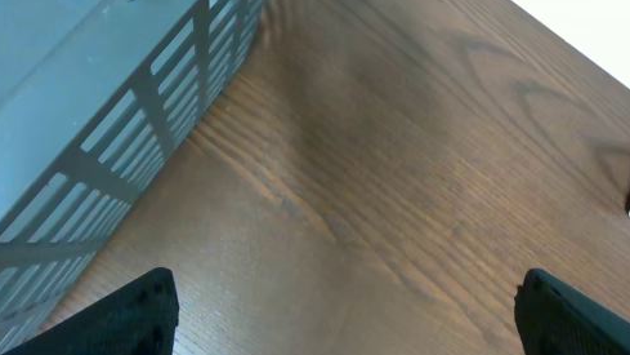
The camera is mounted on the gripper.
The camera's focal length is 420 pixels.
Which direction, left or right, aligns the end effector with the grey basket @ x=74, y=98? left
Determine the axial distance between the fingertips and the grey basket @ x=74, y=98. 1.7cm
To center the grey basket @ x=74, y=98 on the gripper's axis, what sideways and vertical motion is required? 6.0cm to the left, 4.0cm up
